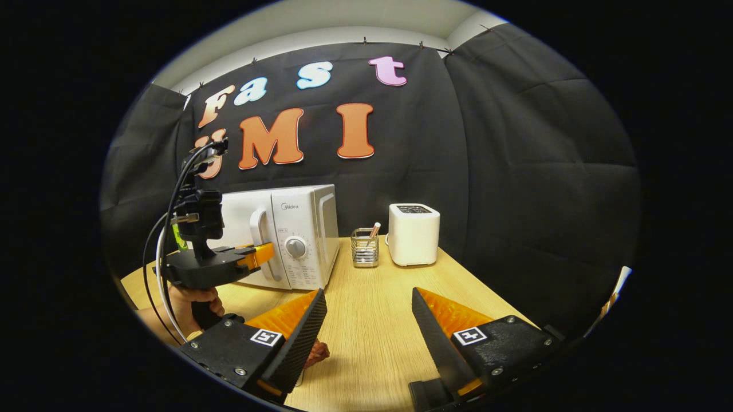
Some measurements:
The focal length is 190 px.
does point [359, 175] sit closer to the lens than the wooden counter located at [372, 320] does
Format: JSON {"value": false}
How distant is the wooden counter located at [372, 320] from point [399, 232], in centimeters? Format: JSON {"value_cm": 24}
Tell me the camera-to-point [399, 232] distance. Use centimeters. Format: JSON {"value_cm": 43}
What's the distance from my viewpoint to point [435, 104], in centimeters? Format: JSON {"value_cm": 68}
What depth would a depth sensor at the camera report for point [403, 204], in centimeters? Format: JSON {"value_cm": 56}
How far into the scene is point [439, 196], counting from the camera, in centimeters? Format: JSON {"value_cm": 76}
